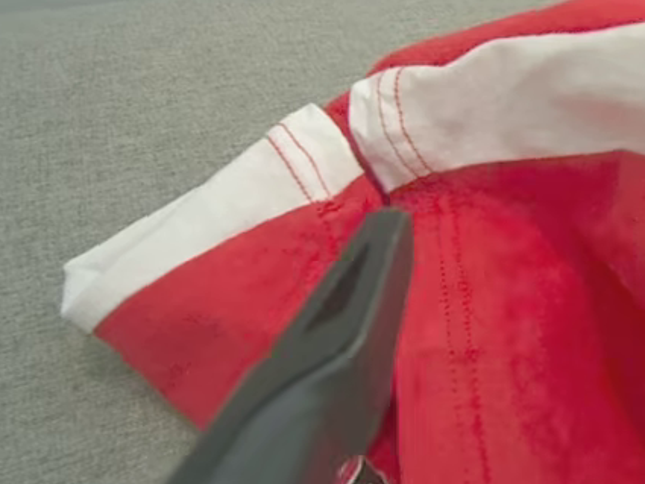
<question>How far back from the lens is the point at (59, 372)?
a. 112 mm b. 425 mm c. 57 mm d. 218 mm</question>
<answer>d</answer>
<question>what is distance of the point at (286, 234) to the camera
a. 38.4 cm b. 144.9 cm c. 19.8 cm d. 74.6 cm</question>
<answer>c</answer>
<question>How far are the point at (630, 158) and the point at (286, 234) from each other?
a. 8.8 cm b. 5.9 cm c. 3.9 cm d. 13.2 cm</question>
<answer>a</answer>
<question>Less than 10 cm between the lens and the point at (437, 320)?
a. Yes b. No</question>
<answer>b</answer>
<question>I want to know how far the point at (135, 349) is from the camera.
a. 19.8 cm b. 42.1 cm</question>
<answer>a</answer>
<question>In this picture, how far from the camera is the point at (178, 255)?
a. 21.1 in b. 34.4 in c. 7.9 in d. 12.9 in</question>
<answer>c</answer>
